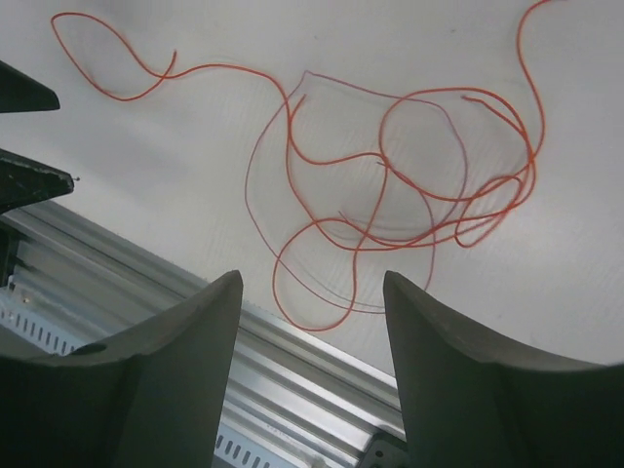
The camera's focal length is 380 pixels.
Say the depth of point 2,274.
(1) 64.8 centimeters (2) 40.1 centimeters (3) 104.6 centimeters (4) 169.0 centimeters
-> 2
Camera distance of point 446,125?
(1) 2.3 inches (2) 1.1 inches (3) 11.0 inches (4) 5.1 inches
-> 3
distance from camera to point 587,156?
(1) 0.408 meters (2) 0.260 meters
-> 2
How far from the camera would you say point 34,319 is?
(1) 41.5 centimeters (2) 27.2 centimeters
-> 1
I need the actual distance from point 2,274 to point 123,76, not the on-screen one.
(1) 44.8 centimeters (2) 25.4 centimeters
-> 2
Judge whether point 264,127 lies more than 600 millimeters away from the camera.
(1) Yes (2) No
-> 2
